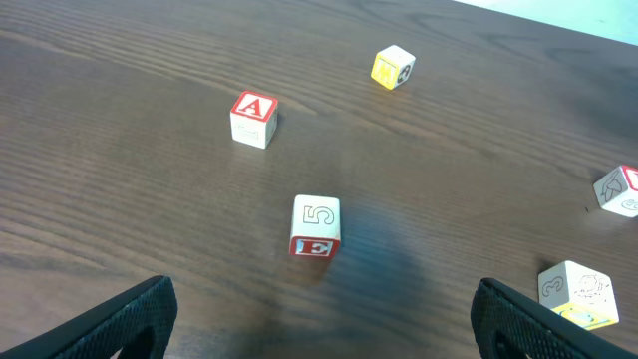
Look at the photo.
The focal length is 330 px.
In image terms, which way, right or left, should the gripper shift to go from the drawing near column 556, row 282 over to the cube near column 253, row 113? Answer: Left.
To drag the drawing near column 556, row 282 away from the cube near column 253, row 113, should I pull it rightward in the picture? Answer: Yes.
